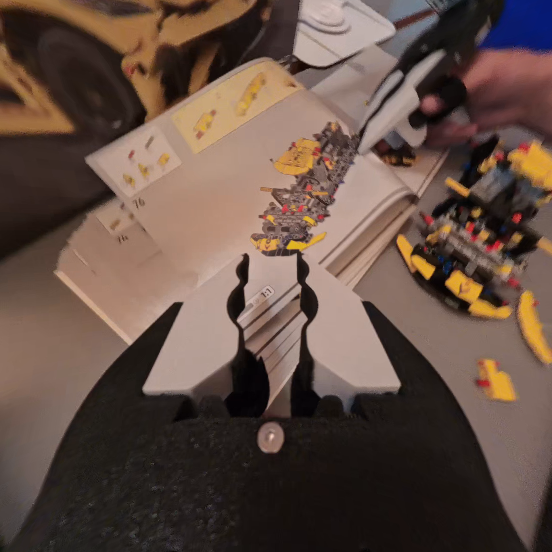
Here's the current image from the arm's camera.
**The spot at x=44, y=431 and the spot at x=507, y=176: which is further from the camera? Answer in a sentence.**
For the spot at x=44, y=431 versus the spot at x=507, y=176, the deeper object is the spot at x=507, y=176.

**Judging from the image, how far is the spot at x=450, y=234 from the spot at x=508, y=162, in centimetres? Answer in a sentence.**
distance from the spot at x=450, y=234 to the spot at x=508, y=162 is roughly 9.5 centimeters

**Work out how far the spot at x=508, y=162 is from the camera's viewpoint. Use centimetres. Answer in a sentence.**
The distance between the lens and the spot at x=508, y=162 is 23.1 centimeters.

**Guess how far the spot at x=450, y=234 is from the lens. Use centimetres. Answer in a sentence.**
In this image, the depth of the spot at x=450, y=234 is roughly 22.7 centimeters.

**Range to the spot at x=523, y=388, in centimetres? Answer in a sentence.**
The camera is separated from the spot at x=523, y=388 by 20.2 centimeters.

**Please report the distance between the lens and the spot at x=285, y=21. Use centimetres. Tell me briefly.**
The spot at x=285, y=21 sits 22.2 centimeters from the camera.

